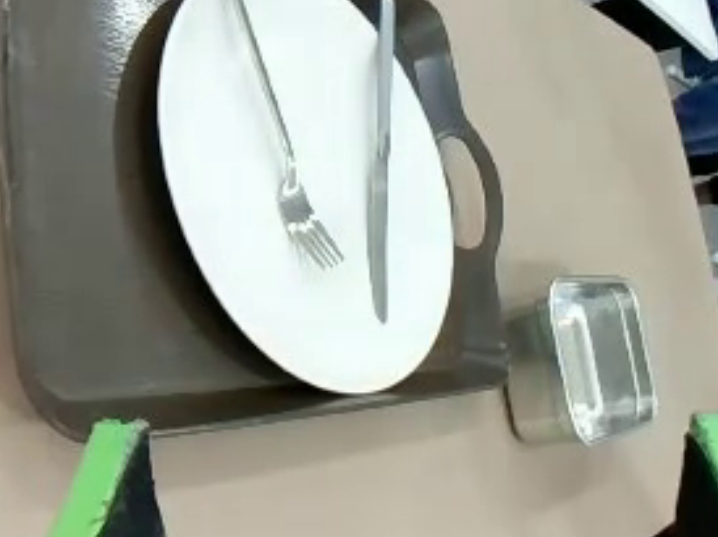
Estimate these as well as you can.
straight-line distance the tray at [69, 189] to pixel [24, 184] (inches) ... 1
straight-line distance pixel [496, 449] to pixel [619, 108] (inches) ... 22
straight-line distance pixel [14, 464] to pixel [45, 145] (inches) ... 6
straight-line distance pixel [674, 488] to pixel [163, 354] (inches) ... 27
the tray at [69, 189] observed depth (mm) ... 414
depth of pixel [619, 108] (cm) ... 107
